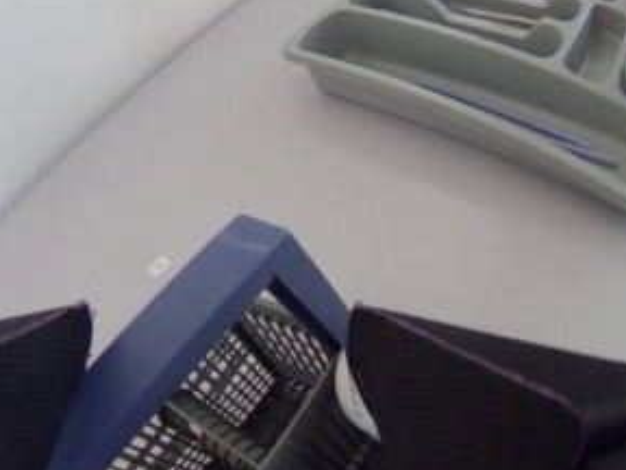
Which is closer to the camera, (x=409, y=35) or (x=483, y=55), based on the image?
(x=483, y=55)

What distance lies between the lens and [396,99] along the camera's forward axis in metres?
0.40

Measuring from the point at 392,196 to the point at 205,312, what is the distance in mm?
292

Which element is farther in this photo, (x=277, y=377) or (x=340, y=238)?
(x=340, y=238)

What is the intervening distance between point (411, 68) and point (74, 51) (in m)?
0.40

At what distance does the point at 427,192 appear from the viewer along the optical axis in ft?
1.23

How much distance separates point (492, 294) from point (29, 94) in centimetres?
53.5

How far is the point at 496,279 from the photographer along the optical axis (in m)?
0.32

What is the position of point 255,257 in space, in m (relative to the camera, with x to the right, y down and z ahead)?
(-0.013, 0.005, 0.115)

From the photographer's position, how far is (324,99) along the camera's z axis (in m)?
0.47

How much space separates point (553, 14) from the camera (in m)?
0.42

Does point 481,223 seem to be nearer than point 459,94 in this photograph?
Yes

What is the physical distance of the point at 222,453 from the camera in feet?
0.64

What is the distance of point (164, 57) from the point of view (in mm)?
626

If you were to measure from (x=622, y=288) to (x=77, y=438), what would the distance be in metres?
0.32

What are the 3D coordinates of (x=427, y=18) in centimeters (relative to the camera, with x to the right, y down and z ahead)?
(12.7, -22.2, 47.4)

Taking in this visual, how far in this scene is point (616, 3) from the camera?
1.242 feet

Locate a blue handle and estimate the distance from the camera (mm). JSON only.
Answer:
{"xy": [242, 290], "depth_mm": 112}
